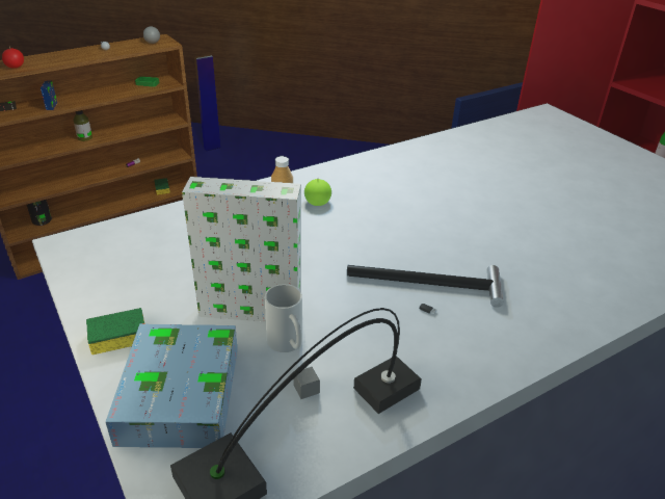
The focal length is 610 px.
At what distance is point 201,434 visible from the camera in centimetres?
96.0

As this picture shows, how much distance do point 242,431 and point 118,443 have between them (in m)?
0.260

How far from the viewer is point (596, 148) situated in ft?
6.196

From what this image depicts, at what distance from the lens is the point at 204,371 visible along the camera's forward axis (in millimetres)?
1028

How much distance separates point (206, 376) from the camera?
1.019 meters

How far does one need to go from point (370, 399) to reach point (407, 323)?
0.227 metres

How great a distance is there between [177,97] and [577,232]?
1.889 meters

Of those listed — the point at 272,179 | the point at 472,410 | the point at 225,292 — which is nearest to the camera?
the point at 472,410

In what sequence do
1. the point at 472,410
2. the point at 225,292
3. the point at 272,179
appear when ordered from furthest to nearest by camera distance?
the point at 272,179 → the point at 225,292 → the point at 472,410

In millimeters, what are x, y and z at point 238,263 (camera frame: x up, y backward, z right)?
(-26, -1139, -175)

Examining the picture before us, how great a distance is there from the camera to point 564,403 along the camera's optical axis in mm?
902

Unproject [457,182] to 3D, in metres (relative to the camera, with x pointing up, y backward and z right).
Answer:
(0.185, -1.695, 0.345)

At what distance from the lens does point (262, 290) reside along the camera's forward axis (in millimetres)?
1174

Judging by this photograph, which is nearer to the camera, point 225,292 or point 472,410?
point 472,410

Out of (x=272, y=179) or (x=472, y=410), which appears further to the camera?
(x=272, y=179)

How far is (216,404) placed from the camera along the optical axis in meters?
0.973

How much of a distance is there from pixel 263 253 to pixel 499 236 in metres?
0.646

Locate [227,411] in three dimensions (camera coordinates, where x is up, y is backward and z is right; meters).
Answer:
(-0.272, -1.032, -0.178)

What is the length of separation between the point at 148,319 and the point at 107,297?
117 millimetres

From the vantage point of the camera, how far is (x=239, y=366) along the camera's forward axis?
112.5 cm

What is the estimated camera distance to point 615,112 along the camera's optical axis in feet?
7.830

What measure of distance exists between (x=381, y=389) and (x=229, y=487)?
0.304 m
